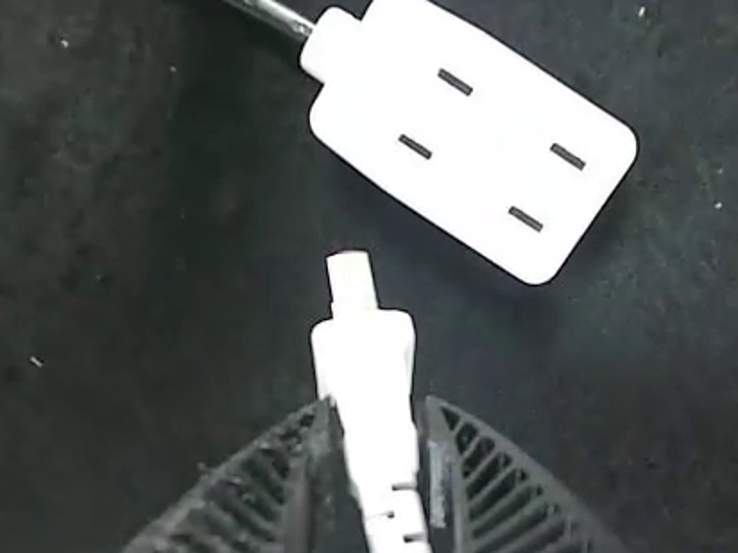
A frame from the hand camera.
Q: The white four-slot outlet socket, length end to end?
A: 55 mm
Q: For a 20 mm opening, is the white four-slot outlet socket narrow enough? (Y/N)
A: N
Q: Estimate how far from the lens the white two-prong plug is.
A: 123 mm
